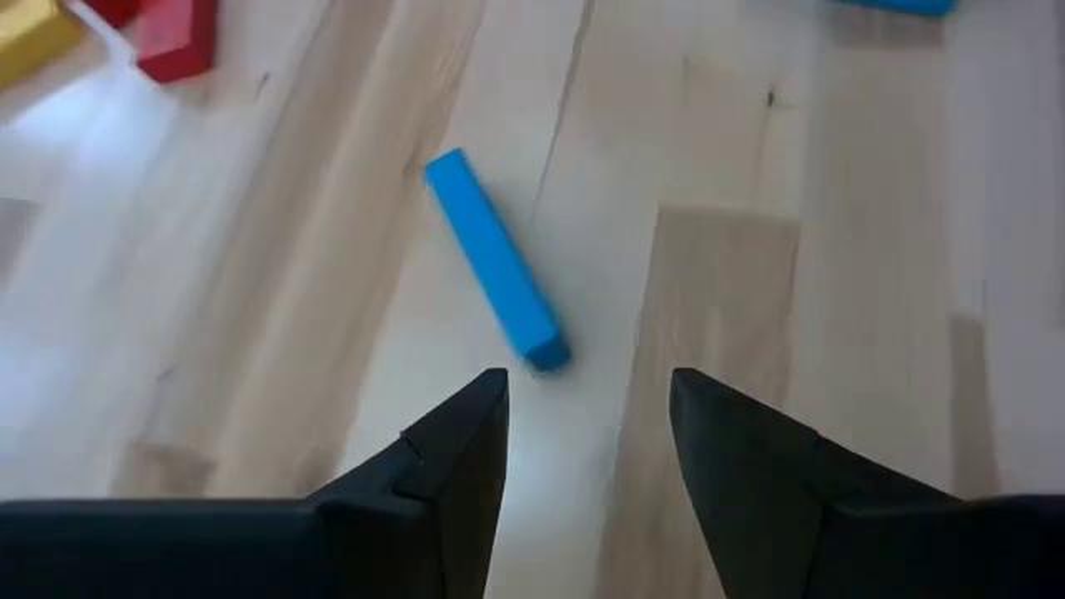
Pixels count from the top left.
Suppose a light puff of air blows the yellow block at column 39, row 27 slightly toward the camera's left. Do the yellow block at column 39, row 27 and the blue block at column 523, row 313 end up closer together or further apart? further apart
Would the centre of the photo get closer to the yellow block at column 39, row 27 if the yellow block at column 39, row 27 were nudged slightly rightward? yes
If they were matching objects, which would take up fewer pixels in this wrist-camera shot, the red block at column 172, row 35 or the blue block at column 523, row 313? the red block
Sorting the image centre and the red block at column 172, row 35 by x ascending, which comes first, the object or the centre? the object
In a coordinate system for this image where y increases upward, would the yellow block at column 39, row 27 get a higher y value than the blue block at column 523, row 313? yes
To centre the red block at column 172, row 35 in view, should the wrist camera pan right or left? left
